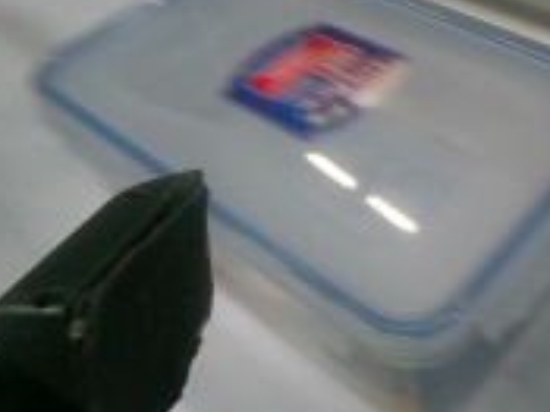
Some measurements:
Q1. What's the distance from my viewpoint to the point at (234, 111)?
a) 5 inches
b) 9 inches
A1. b

Q2. Give me the difference in range between the point at (422, 215) and the point at (36, 328), the first being farther.
a) 8 inches
b) 4 inches
c) 2 inches
d) 15 inches
A2. b

Q3. the depth at the point at (224, 152)?
a) 8 inches
b) 14 inches
c) 36 inches
d) 22 inches
A3. a

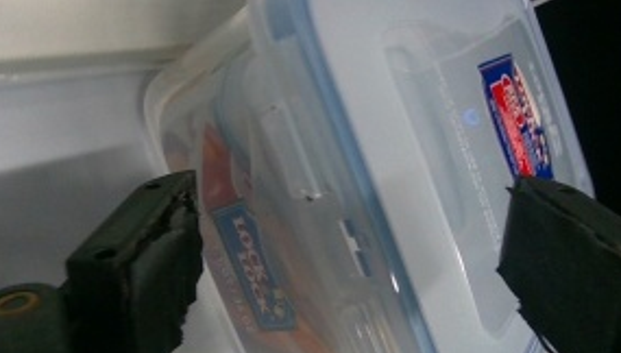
Q4. What's the distance from my viewpoint to the point at (391, 94)?
a) 2 inches
b) 4 inches
A4. b

Q5. the depth at the point at (62, 273)?
a) 2 inches
b) 1 inch
c) 4 inches
d) 8 inches
A5. c

